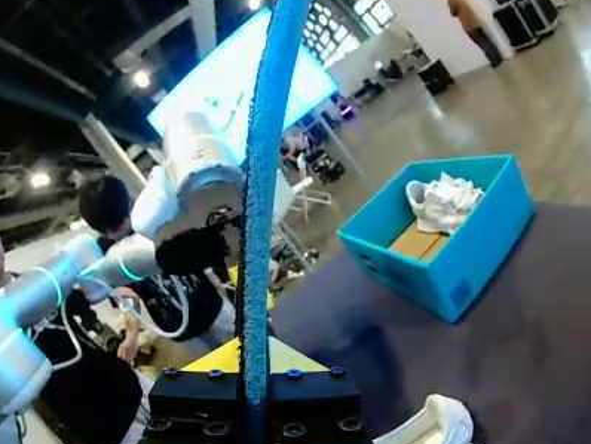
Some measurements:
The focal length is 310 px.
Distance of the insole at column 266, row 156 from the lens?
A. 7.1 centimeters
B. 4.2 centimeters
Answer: A.
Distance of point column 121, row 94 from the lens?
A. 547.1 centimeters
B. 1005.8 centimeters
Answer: A.
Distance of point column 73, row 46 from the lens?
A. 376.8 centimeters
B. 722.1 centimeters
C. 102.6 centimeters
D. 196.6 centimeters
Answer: A.
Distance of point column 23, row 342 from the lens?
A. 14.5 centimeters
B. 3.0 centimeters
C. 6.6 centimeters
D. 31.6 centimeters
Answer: D.
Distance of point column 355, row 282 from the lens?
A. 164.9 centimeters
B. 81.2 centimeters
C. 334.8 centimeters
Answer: B.
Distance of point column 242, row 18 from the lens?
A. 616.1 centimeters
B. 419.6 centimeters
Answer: A.
